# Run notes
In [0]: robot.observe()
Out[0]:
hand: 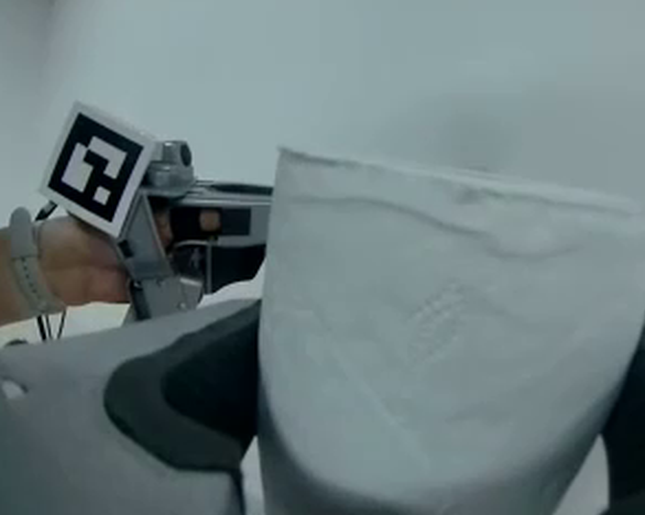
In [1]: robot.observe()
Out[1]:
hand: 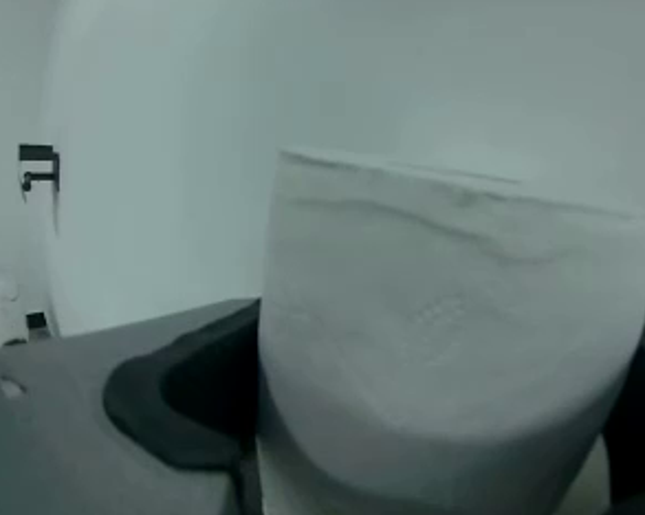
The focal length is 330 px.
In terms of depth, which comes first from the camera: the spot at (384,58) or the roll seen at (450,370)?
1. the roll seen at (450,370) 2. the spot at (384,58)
1. the roll seen at (450,370)
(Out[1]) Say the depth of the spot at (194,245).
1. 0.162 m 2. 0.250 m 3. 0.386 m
2. 0.250 m
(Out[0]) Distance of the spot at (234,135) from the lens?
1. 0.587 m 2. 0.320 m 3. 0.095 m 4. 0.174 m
1. 0.587 m
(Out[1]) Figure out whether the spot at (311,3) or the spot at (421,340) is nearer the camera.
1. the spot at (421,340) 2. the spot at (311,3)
1. the spot at (421,340)
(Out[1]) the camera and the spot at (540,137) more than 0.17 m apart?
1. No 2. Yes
1. No
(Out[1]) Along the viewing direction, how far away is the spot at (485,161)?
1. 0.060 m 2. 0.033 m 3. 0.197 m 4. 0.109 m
4. 0.109 m
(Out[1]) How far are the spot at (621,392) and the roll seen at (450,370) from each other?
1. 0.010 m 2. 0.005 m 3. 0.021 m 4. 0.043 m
4. 0.043 m
